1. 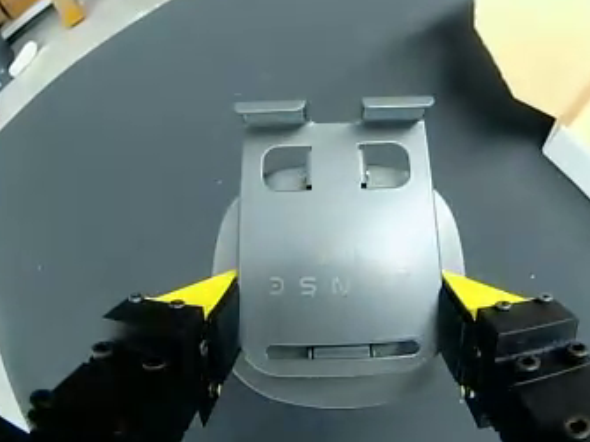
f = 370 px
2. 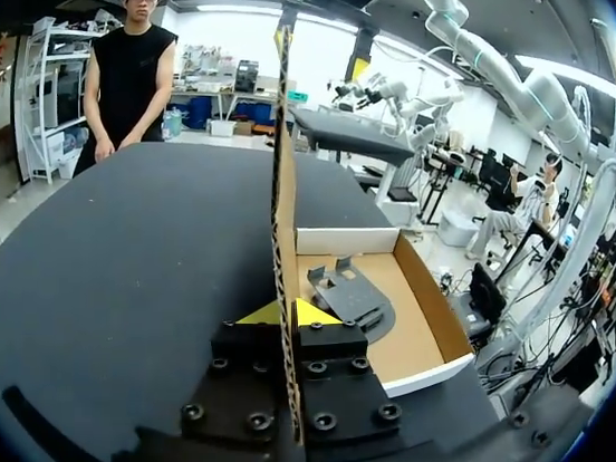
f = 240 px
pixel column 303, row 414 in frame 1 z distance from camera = 9.3 inches.
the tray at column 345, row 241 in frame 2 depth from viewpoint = 11.2 inches.
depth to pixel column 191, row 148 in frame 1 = 12.7 inches.
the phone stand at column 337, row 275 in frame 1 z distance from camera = 3.8 inches.
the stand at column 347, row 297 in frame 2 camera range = 8.9 inches.
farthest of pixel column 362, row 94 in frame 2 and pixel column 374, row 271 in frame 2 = Pixel column 362, row 94 in frame 2.
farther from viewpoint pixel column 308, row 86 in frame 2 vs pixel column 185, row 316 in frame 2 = Pixel column 308, row 86 in frame 2.
